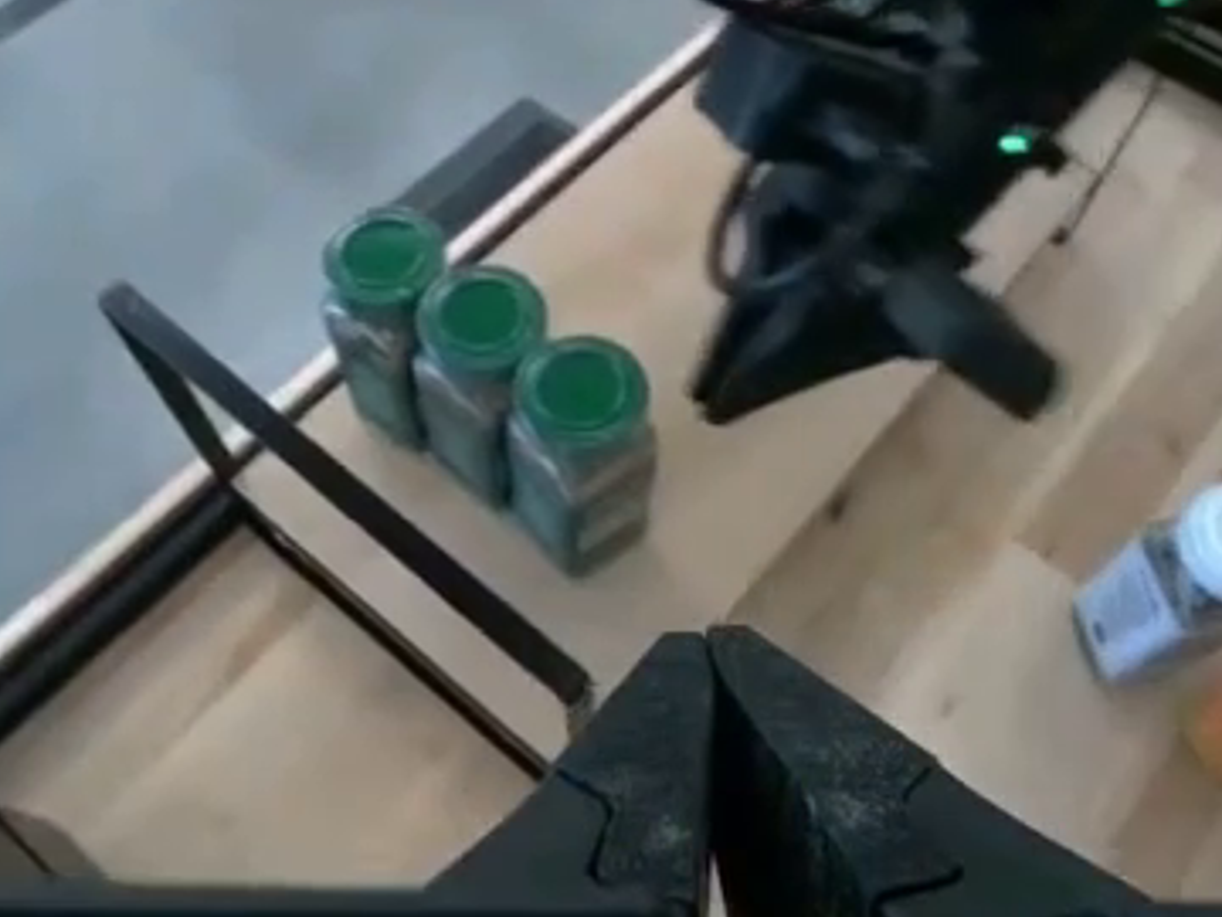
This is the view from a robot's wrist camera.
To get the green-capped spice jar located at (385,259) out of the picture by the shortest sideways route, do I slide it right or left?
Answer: left
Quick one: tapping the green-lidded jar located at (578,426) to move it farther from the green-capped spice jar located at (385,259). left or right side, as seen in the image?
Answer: left
